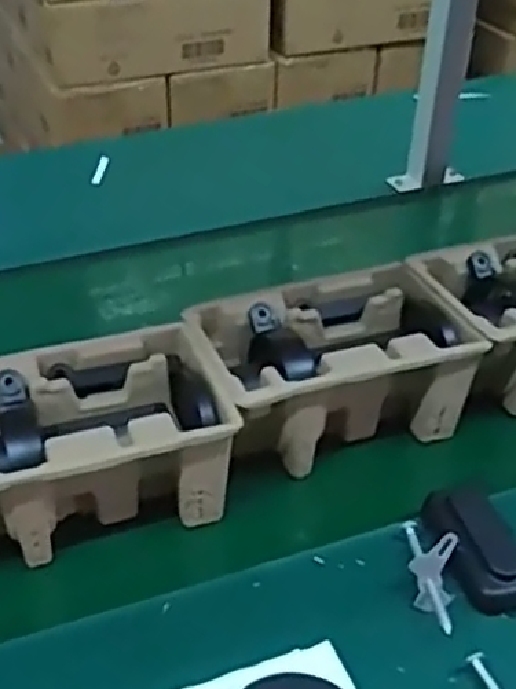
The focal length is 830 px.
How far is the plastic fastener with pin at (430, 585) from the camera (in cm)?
58.8
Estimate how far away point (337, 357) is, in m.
0.673
